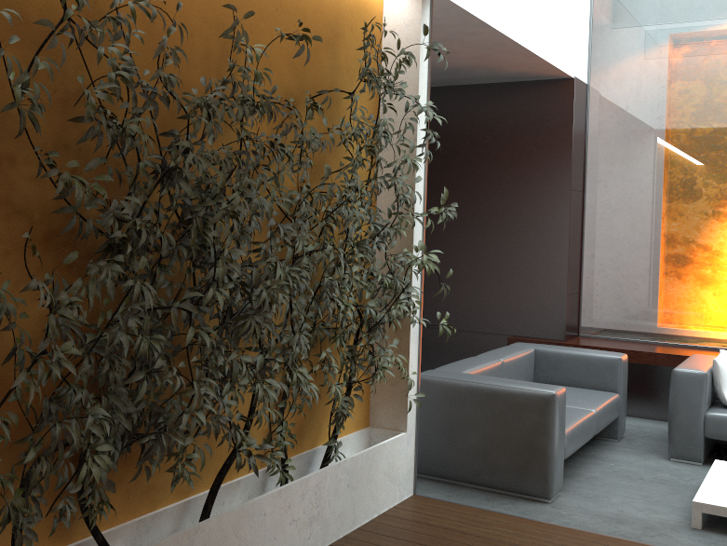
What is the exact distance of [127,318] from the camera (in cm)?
260

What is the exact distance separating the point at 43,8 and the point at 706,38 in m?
6.32

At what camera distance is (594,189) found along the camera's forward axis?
7.89 metres

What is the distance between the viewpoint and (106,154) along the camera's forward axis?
3039mm

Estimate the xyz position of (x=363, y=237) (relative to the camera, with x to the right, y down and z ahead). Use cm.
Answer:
(0, -19, 431)

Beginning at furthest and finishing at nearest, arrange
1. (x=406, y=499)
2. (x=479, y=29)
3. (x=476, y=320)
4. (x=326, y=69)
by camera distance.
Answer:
1. (x=476, y=320)
2. (x=479, y=29)
3. (x=406, y=499)
4. (x=326, y=69)

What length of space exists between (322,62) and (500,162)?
3.86 metres

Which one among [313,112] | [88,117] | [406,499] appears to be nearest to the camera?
[88,117]

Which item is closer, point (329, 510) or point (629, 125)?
point (329, 510)

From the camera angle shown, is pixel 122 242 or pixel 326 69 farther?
pixel 326 69

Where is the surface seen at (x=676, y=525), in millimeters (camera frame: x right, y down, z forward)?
(1724, 1387, 4657)

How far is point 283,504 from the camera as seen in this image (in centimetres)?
376

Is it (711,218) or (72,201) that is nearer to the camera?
(72,201)

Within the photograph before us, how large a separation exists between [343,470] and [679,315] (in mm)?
4515

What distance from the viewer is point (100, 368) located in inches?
112

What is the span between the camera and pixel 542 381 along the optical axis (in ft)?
22.0

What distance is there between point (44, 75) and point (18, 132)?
0.23 m

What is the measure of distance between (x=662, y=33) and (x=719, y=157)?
1259mm

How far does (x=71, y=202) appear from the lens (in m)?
2.91

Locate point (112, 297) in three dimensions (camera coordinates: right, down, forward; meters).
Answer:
(-0.79, 0.08, 2.60)

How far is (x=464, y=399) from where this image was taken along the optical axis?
5143 millimetres

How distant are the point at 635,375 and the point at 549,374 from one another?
111 centimetres

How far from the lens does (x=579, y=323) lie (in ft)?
26.2
